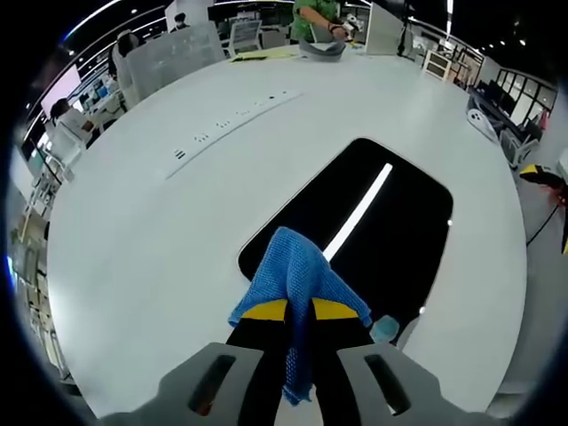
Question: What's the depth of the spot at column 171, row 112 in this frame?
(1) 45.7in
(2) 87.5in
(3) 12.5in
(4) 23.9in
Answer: 3

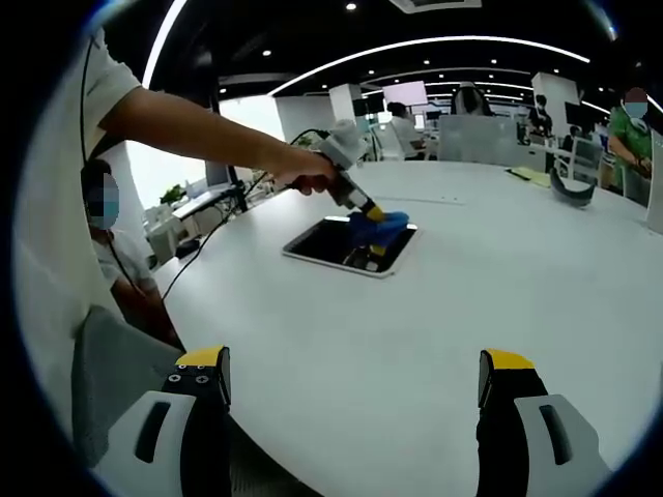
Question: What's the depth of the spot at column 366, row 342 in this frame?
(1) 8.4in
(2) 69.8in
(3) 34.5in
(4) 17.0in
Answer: 1

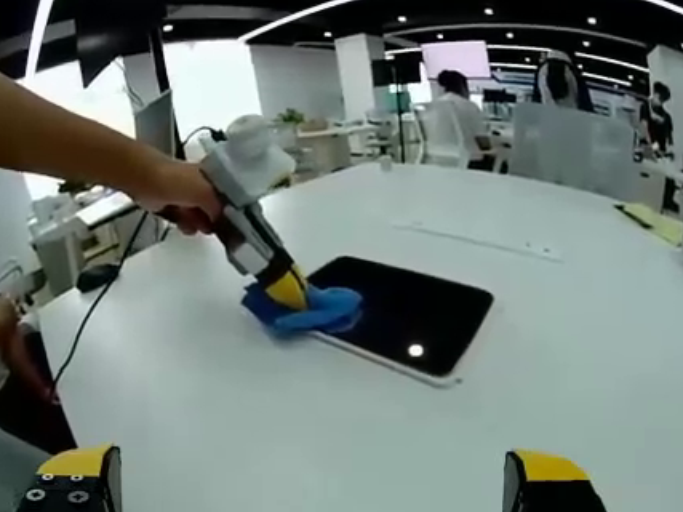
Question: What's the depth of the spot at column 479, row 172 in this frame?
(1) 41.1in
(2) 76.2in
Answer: 1

